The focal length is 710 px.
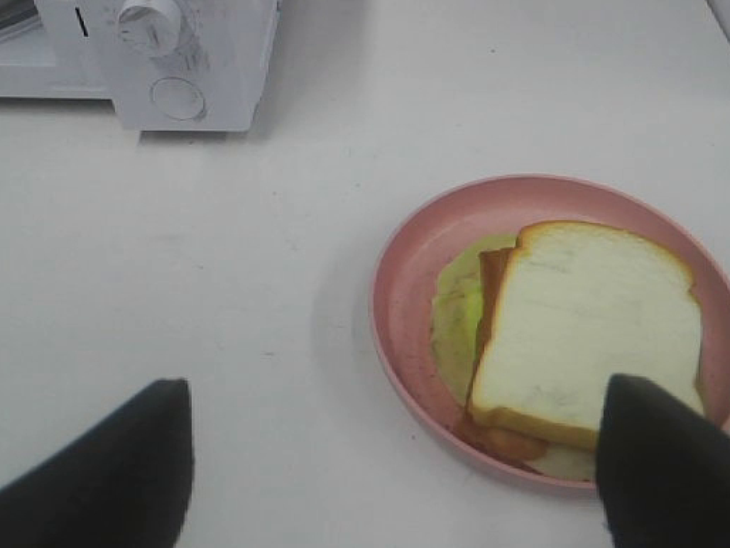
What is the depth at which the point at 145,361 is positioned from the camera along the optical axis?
0.416 meters

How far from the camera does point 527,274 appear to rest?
38.0 cm

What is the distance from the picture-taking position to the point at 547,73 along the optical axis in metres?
0.578

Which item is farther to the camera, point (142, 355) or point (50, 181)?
point (50, 181)

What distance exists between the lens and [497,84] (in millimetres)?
569

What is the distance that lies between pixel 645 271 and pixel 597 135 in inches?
7.19

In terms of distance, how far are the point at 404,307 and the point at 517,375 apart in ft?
0.322

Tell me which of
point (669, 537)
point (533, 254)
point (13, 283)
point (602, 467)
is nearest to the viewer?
point (669, 537)

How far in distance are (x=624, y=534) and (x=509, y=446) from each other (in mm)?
243

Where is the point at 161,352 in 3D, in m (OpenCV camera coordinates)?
(-0.117, 0.045, 0.419)

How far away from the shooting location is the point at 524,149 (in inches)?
20.43

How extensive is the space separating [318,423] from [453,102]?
29.0 cm

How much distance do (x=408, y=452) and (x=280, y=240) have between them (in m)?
0.168

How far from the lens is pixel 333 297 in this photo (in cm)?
43.9

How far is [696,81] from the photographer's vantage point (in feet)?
1.866

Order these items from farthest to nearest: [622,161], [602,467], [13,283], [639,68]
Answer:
[639,68], [622,161], [13,283], [602,467]

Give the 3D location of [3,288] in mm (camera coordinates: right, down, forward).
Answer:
(-222, 9, 451)

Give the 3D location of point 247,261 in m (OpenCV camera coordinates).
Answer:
(-0.075, -0.008, 0.458)

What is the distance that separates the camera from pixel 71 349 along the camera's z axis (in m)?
0.422

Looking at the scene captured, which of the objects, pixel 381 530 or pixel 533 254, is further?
pixel 533 254

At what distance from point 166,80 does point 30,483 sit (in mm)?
434

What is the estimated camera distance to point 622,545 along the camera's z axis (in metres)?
0.112

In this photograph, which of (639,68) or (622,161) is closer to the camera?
(622,161)
